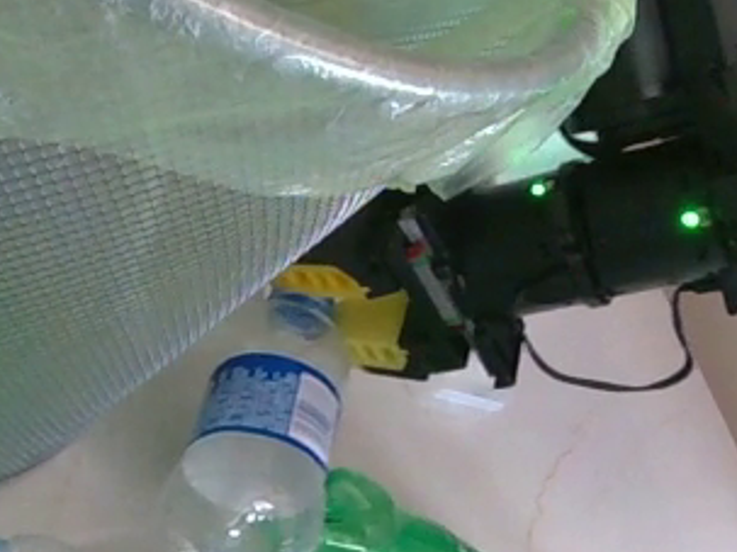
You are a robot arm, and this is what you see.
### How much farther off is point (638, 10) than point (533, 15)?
My estimate is 75 millimetres.

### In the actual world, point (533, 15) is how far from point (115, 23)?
About 141 millimetres apart.

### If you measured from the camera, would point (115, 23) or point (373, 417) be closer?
Point (115, 23) is the nearer one.

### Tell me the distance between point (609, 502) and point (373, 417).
Around 194 millimetres, point to point.

